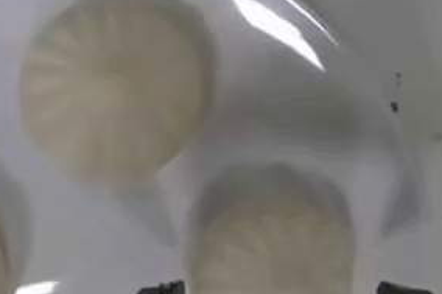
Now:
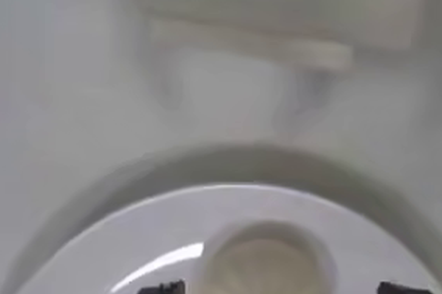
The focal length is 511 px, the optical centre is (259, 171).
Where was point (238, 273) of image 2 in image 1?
[79, 70]
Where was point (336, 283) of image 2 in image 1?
[213, 78]
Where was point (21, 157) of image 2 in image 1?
out of view
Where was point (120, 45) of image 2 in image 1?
out of view
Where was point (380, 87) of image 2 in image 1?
out of view
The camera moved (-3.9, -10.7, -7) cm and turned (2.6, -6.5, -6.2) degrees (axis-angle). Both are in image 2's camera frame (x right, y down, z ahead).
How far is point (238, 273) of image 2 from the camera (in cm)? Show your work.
In image 1: (79, 70)
Lens distortion: small
With the camera's turn undone = (79, 70) rotated by (-2.6, 6.5, 6.2) degrees = (153, 82)
Shift in y = 82 − 273 = -191 px
Pixels from centre = 82 − 171 = -89 px
Depth = (focal length × move down − pixels from centre × move ahead) / shift = (511 × (-10.7) − (-89) × (-7)) / (-191) = (-5467.7 − 623) / (-191) = -6090.7 / (-191) = 31.9 cm
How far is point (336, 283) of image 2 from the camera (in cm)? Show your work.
In image 1: (213, 78)
Lens distortion: small
With the camera's turn undone = (213, 78) rotated by (-2.6, 6.5, 6.2) degrees = (280, 101)
Shift in y = 101 − 283 = -182 px
Pixels from centre = 101 − 171 = -70 px
Depth = (focal length × move down − pixels from centre × move ahead) / shift = (511 × (-10.7) − (-70) × (-7)) / (-182) = (-5467.7 − 490) / (-182) = -5957.7 / (-182) = 32.7 cm
